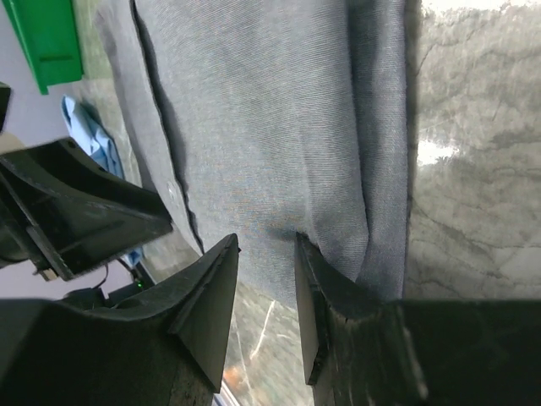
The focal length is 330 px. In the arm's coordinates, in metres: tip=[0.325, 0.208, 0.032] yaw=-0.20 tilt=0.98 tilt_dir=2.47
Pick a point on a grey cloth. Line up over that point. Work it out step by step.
Grey cloth: at (264, 107)
Where the gripper would land: (277, 237)
Offset right in the image ≈ -0.005 m
Offset up in the image ≈ 0.058 m
Image right, in the arm's axes = (cos(yaw), sin(yaw)) = (cos(-0.20), sin(-0.20)) = (0.980, -0.199)
Image up, in the arm's axes = (-sin(yaw), cos(yaw)) = (0.199, 0.980)
Move = offset right * image right + offset up * image up = -0.005 * (0.980, -0.199) + 0.058 * (0.199, 0.980) = (0.007, 0.058) m
New position = tip + move = (0.325, 0.208) + (0.007, 0.058) = (0.332, 0.266) m
Distance to move = sqrt(0.007^2 + 0.058^2) = 0.058 m
Already lined up (within 0.02 m)? 0.058 >= 0.02, so no
